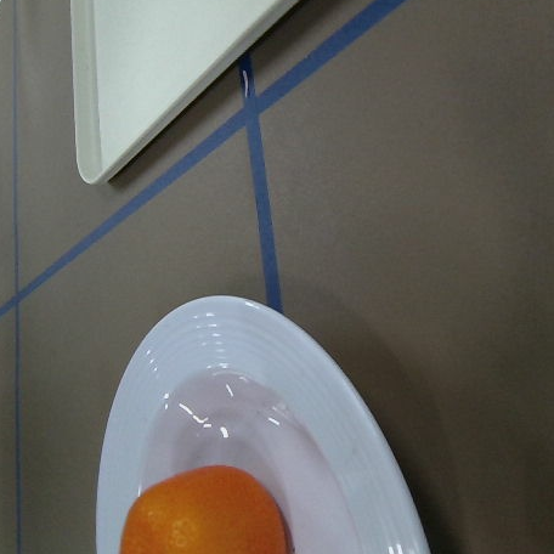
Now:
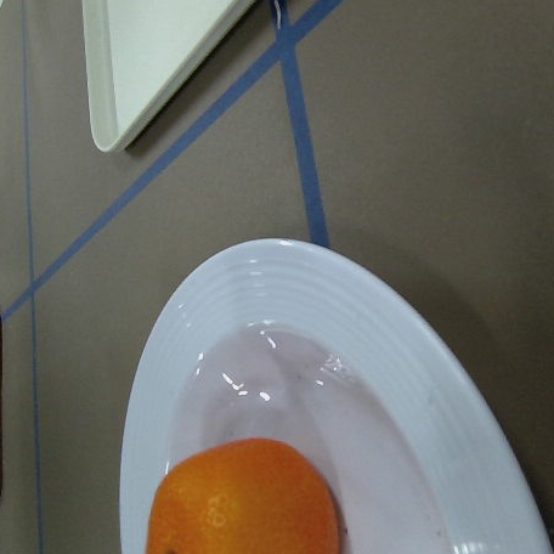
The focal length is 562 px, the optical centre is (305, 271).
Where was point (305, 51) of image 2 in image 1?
[267, 122]
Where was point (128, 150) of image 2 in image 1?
[110, 182]
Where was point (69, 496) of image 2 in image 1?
[48, 498]
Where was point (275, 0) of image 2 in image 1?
[243, 71]
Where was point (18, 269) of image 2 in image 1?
[4, 277]
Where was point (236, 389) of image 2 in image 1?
[201, 422]
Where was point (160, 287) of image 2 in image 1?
[136, 313]
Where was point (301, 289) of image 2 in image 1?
[250, 344]
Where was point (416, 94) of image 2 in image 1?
[354, 177]
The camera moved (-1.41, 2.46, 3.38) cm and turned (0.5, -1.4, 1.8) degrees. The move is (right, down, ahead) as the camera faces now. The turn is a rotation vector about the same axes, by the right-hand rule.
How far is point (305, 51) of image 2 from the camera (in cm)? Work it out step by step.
Same point in image 1: (267, 122)
Lens distortion: small
Without the rotation = (267, 122) rotated by (-0.5, 1.4, -1.8) degrees = (276, 128)
Parallax in y = 128 − 51 = 77 px
Pixels from centre = 128 − 271 = -143 px
Depth = (focal length × move down − pixels from centre × move ahead) / parallax = (562 × 2.46 − (-143) × 3.38) / 77 = (1382.52 − (-483.34)) / 77 = 1865.86 / 77 = 24.2 cm
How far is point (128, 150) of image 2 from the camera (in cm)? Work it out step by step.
Same point in image 1: (110, 182)
Lens distortion: small
Without the rotation = (110, 182) rotated by (-0.5, 1.4, -1.8) degrees = (123, 194)
Parallax in y = 194 − 150 = 44 px
Pixels from centre = 194 − 271 = -77 px
Depth = (focal length × move down − pixels from centre × move ahead) / parallax = (562 × 2.46 − (-77) × 3.38) / 44 = (1382.52 − (-260.26)) / 44 = 1642.78 / 44 = 37.3 cm
